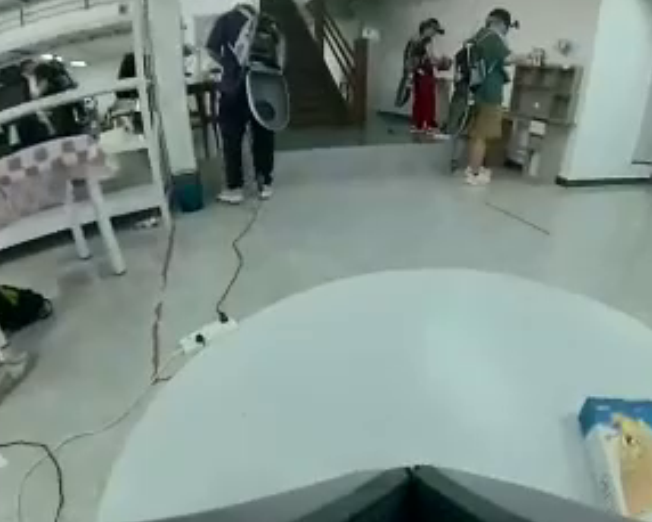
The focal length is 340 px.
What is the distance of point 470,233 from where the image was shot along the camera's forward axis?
2058mm

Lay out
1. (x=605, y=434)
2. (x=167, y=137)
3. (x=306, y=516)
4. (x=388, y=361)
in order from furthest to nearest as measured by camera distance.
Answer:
1. (x=167, y=137)
2. (x=388, y=361)
3. (x=605, y=434)
4. (x=306, y=516)

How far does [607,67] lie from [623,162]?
123.5cm

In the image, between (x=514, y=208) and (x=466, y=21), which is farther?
(x=466, y=21)

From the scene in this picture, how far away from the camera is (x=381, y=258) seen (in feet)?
6.071

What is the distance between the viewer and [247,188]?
2.931 meters

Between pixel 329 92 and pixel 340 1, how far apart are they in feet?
4.758

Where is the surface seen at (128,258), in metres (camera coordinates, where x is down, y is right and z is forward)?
(-0.032, -1.224, 2.110)

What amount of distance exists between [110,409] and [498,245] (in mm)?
2037

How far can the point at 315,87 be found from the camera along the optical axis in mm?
4839

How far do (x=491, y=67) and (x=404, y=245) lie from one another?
6.098 feet

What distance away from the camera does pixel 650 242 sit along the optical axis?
1.801 metres

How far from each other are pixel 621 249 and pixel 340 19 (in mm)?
4972

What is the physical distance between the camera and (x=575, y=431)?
0.613 feet

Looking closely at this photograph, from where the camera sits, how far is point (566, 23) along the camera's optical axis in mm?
2552

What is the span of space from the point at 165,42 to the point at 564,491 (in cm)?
325.4

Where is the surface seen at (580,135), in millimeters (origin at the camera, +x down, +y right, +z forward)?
(-1350, 2443, 2759)

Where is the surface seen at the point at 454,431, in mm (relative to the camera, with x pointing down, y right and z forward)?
(121, 87, 211)

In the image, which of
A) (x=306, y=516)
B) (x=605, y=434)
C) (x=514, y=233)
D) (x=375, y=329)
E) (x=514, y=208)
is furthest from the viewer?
(x=514, y=208)

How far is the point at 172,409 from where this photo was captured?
0.251 meters

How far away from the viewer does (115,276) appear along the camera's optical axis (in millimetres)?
1925

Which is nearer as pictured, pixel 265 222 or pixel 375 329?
pixel 375 329

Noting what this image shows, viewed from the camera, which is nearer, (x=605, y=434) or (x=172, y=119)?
(x=605, y=434)
